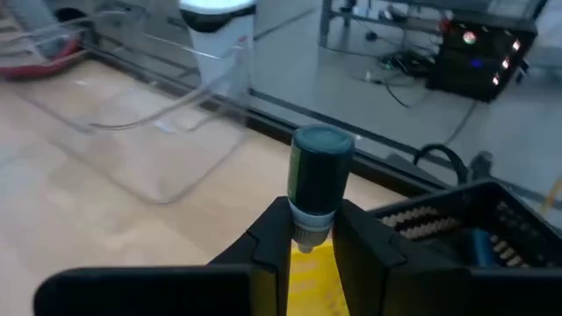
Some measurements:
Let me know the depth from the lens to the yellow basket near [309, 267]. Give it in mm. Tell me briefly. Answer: That's 196 mm.
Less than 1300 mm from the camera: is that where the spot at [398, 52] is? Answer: No.
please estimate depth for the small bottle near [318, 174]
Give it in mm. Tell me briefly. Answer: That's 84 mm.
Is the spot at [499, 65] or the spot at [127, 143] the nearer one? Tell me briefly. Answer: The spot at [127, 143] is closest.
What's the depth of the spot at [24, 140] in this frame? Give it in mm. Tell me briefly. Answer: Estimated at 351 mm.
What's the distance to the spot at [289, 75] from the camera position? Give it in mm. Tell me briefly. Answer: Somewhere near 2249 mm.
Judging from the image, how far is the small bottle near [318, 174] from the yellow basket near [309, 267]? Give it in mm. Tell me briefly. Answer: My estimate is 133 mm.
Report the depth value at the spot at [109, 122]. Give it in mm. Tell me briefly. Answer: The depth is 378 mm.
